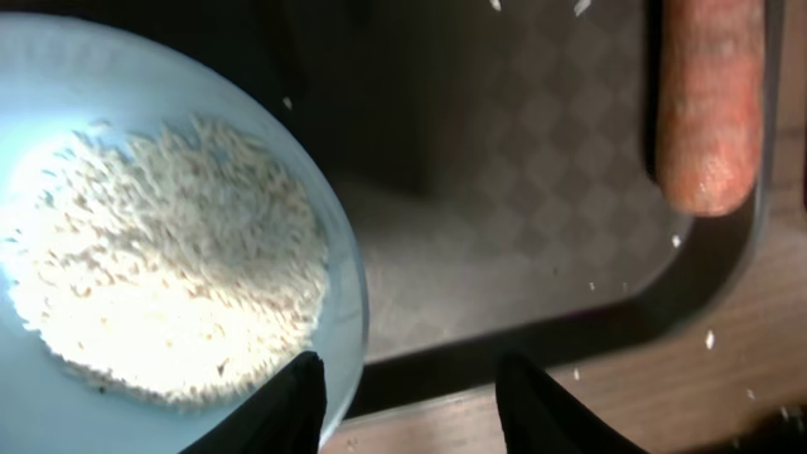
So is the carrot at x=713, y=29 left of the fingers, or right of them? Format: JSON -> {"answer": "right"}
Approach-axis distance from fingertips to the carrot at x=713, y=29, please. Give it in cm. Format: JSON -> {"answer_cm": 5.3}
